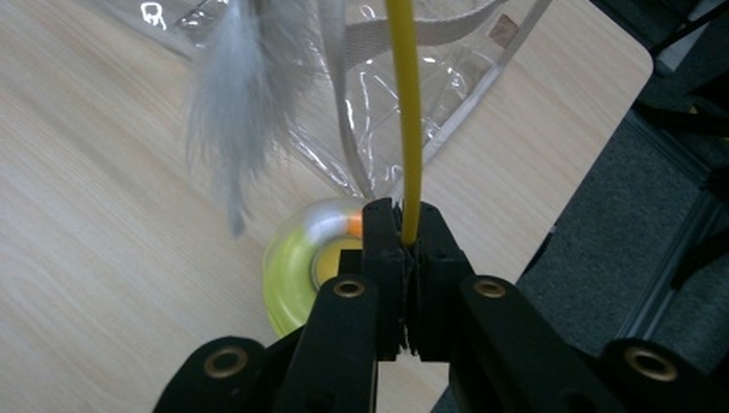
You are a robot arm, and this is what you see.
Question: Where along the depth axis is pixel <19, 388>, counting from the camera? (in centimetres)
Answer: 24.9

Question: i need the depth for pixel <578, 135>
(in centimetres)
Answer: 35.8

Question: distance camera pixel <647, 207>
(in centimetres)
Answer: 108.3

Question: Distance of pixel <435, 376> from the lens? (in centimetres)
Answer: 29.3

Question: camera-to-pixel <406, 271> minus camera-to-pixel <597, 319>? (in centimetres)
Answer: -91.0

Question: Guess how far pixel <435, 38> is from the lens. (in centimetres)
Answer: 17.8

